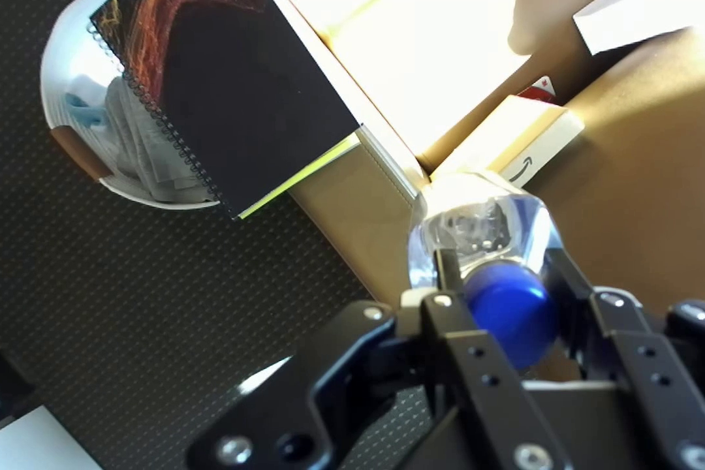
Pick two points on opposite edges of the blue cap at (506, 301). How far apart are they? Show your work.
Actual size ~ 3.3 cm
Opposite edges: (480, 271), (548, 348)
Apparent size = sqrt((548 - 480)**2 + (348 - 271)**2) = 103 px
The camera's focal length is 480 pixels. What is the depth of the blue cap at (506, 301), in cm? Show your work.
Distance = focal length * actual size / apparent size = 480 * 3.3 / 103 = 15.4 cm
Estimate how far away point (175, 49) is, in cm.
41.8
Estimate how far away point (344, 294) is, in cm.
115.9
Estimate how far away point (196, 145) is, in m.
0.432
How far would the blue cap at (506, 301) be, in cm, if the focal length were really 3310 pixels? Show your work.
Distance = focal length * actual size / apparent size = 3310 * 3.3 / 103 = 106.0 cm
